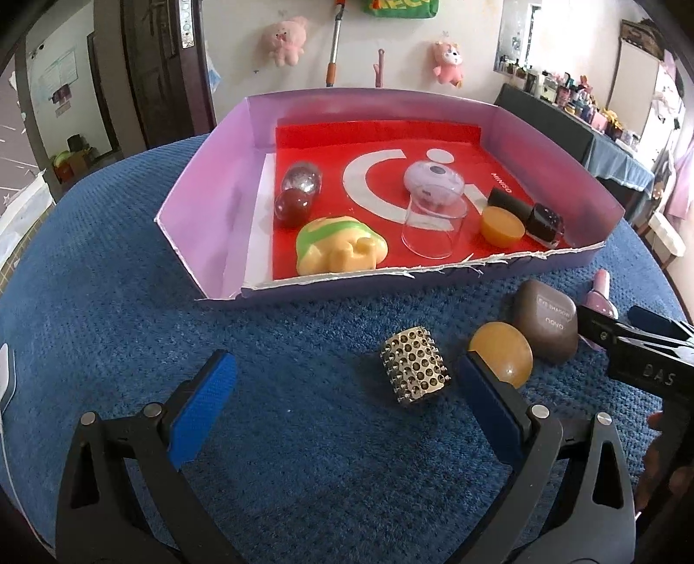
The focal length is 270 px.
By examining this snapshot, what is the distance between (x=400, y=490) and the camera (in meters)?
0.086

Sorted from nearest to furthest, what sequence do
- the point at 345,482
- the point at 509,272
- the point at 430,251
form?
the point at 345,482
the point at 509,272
the point at 430,251

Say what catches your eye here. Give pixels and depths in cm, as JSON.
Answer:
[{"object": "purple cardboard tray", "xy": [203, 173], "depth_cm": 13.7}, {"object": "orange puck", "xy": [502, 226], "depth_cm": 17.0}, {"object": "lilac case", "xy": [431, 182], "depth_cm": 19.4}, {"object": "silver ball", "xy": [302, 176], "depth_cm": 18.7}, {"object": "brown eye shadow compact", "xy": [546, 321], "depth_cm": 11.8}, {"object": "black nail polish bottle", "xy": [544, 226], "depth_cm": 17.3}]

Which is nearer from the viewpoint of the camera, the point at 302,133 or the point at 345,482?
the point at 345,482

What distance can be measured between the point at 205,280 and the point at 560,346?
0.658 feet

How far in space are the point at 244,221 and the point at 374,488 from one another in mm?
190

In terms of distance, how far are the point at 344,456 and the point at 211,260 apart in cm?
12.4

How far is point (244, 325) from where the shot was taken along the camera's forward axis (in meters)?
0.137

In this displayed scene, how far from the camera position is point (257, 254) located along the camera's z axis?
0.170 metres

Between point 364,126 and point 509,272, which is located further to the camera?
point 364,126

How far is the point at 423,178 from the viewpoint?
0.197m

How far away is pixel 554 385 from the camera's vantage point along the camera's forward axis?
0.363ft

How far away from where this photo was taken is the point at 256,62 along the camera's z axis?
84.5 cm

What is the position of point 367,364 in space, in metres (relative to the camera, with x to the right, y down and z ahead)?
(0.011, 0.042, 0.125)

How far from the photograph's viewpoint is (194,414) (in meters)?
0.069

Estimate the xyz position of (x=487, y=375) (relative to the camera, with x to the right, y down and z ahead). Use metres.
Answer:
(0.052, 0.036, 0.083)

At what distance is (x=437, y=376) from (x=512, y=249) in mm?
135

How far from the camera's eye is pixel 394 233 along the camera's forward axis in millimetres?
183
